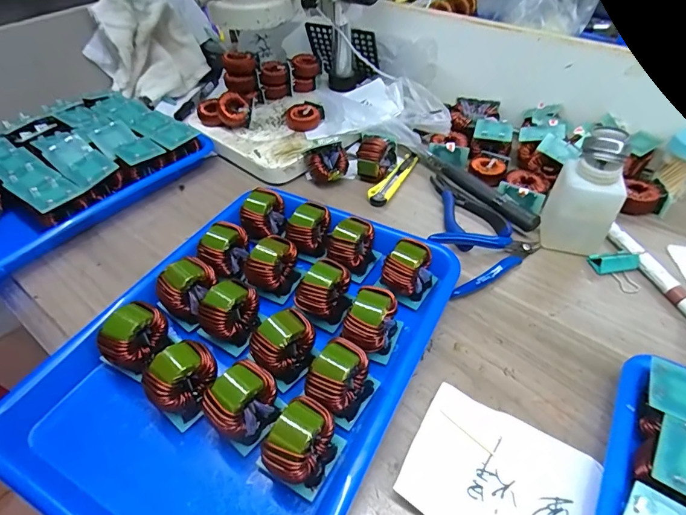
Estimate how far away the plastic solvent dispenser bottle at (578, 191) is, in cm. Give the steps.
Opposite edges: (620, 128), (559, 251)
True size parallel to the image plane: about 13.3 cm
Size in the image = sqrt((620 - 559)^2 + (251 - 128)^2) = 137 px
Focal length: about 420 px
Depth = focal length * true size / size in the image = 420 * 13.3 / 137 = 40.8 cm
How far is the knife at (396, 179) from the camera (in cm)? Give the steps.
Opposite edges: (417, 156), (370, 204)
True size parallel to the image plane: about 8.3 cm
Size in the image = sqrt((417 - 370)^2 + (204 - 156)^2) = 67 px
Depth = focal length * true size / size in the image = 420 * 8.3 / 67 = 52.0 cm
